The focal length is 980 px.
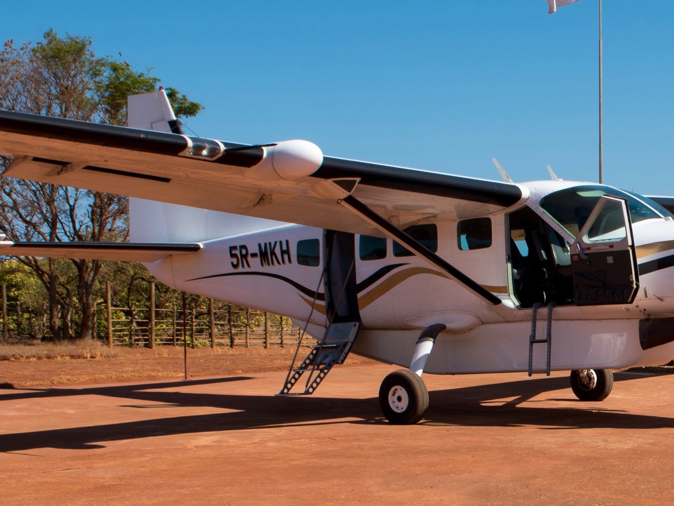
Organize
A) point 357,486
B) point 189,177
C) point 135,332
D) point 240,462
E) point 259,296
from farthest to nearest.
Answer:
point 135,332
point 259,296
point 189,177
point 240,462
point 357,486

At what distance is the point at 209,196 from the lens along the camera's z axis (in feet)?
39.6

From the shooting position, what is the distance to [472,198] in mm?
11869

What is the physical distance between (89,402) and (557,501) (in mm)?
10474

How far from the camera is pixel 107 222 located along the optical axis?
109 feet

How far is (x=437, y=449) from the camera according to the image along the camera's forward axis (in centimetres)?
989

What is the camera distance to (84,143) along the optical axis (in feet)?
30.1

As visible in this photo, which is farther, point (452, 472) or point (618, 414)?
point (618, 414)

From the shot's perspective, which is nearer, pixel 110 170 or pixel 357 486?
pixel 357 486

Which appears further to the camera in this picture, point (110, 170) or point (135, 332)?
point (135, 332)

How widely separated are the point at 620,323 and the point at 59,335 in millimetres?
26311

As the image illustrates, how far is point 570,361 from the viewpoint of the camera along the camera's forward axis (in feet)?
39.1

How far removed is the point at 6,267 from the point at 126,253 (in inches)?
1130

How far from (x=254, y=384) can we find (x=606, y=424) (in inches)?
348

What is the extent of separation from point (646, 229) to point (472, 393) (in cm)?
543

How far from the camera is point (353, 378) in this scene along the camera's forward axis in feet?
67.2

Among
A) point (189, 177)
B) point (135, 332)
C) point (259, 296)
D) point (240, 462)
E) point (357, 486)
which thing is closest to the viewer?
point (357, 486)

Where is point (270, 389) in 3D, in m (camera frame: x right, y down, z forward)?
(-1.20, 2.48, 17.85)

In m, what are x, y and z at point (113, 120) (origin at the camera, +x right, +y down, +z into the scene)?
(-7.71, -4.57, 34.53)

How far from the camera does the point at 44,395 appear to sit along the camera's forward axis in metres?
17.1

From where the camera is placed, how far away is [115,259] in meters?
16.4

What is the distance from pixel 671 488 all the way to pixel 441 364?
5913 mm

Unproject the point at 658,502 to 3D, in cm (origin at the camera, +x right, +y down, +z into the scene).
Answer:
(232, 181, 691)
